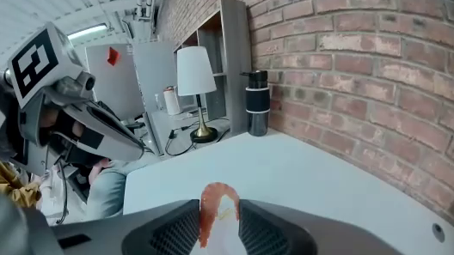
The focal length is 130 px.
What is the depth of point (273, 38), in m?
0.40
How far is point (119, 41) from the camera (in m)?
2.91
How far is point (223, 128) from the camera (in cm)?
66.9
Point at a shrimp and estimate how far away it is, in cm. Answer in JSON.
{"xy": [211, 194], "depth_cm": 12.0}
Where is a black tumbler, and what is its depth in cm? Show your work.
Location: (258, 95)
Edge pixels: (246, 104), (269, 102)
Size in the image = sqrt((269 - 246)^2 + (104 - 102)^2) = 23 px
Real size: about 8.4 cm
Depth = focal length * real size / size in the image = 130 * 8.4 / 23 = 47.5 cm
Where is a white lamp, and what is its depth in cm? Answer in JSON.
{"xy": [194, 74], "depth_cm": 43.7}
